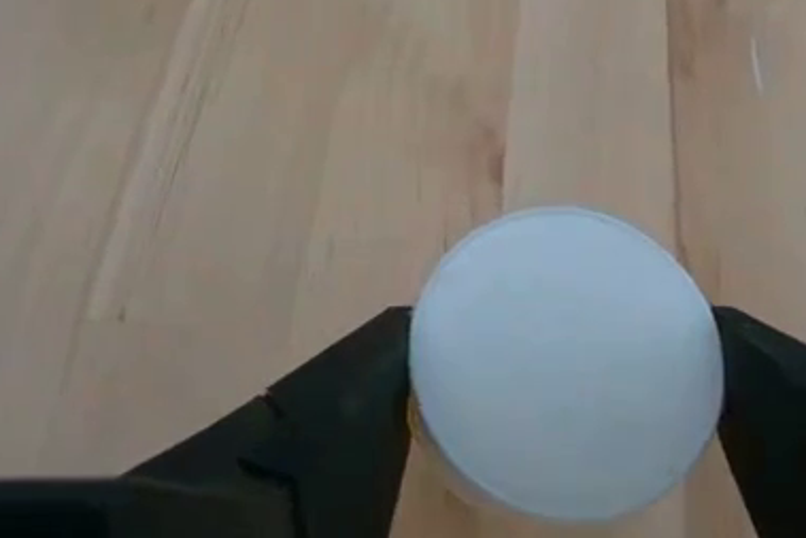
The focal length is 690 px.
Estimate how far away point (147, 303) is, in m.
0.152
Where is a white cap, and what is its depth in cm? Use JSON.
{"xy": [566, 377], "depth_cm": 9.3}
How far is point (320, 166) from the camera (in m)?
0.171
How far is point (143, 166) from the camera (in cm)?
16.5
